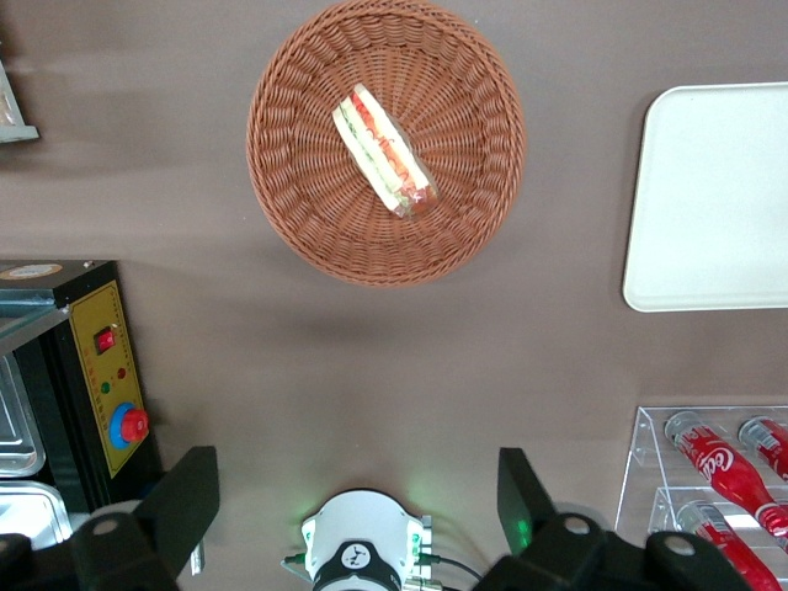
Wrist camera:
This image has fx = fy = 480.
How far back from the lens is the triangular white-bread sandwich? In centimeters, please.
46.5cm
